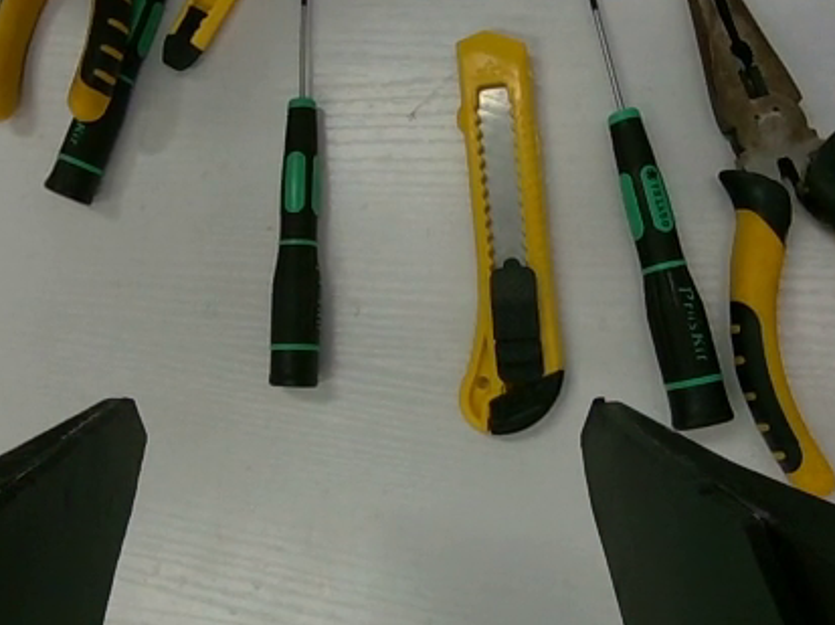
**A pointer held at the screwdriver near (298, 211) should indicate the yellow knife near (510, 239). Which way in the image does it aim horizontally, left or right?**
right

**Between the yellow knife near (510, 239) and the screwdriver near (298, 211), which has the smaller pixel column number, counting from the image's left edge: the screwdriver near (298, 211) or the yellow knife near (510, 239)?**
the screwdriver

